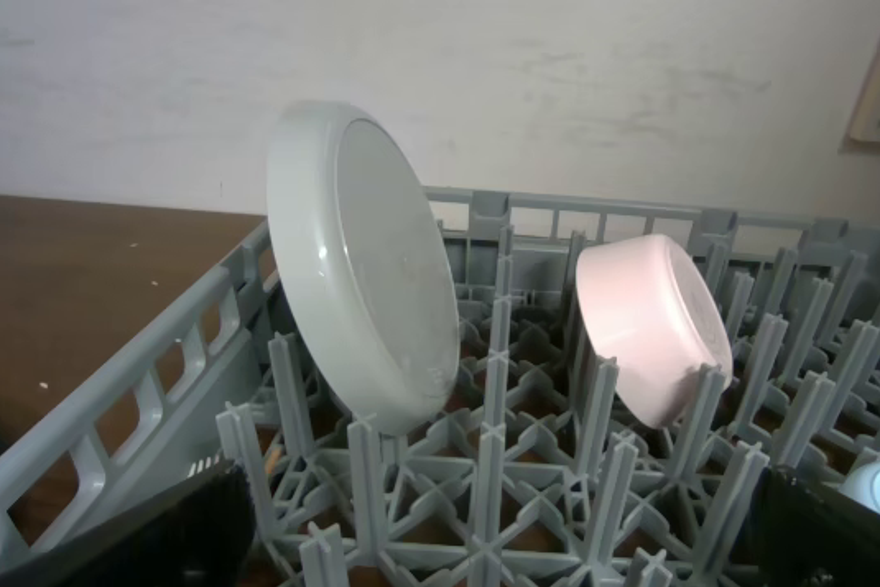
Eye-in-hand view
Input: wrist view, how much up or down to line the jaws with the dishwasher rack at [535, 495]?
Output: Down 134 mm
Input: pointing line of jaws within 49 mm of the white bowl at [648, 306]
Output: No
Input: is the dishwasher rack on the gripper's right side
Output: Yes
Input: Along the tool's pointing axis, how far past the tip is the white bowl at [648, 306]?
Output: 177 mm
Input: How far is the dishwasher rack beyond where the jaws currently end, along the gripper axis?
Output: 133 mm
